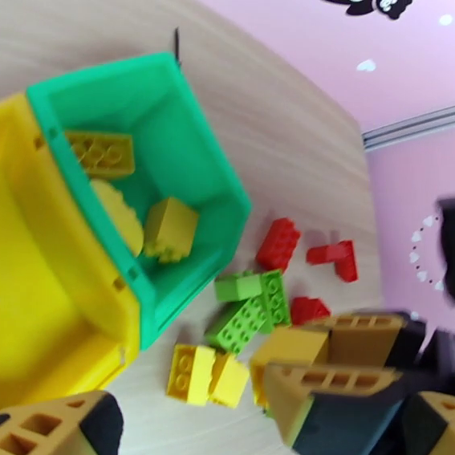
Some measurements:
I need to move sideways to line up with the yellow brick at x=189, y=379, and the move is 5.7 centimetres to the left.
Along where the gripper points, the separation between its tips and the yellow bin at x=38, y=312 is 9.1 centimetres.
For the fingertips to be even with the red lego at x=274, y=254, the arm must advance 26.4 centimetres.
Horizontally, the yellow bin is offset from the gripper to the left.
The red lego at x=274, y=254 lies to the gripper's right.
Along the tool axis, the yellow brick at x=189, y=379 sits beyond the tool tip by 11.5 centimetres.
